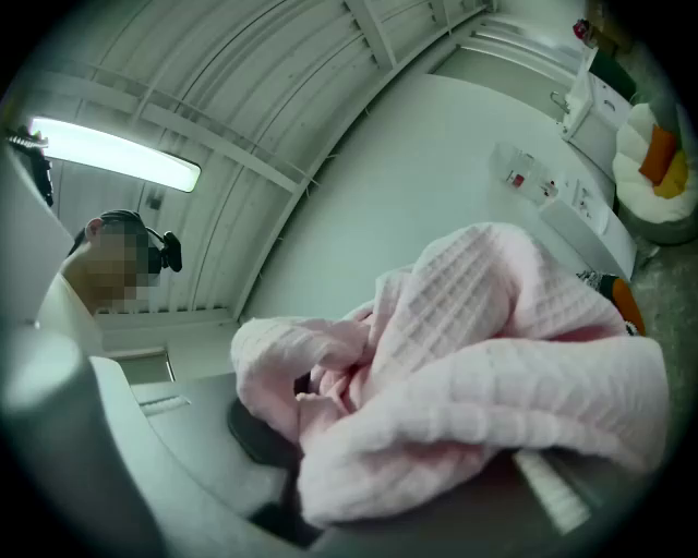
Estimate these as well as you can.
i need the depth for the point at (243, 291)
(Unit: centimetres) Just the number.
198
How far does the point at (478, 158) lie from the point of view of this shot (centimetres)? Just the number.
101
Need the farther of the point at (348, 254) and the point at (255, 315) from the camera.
point at (255, 315)
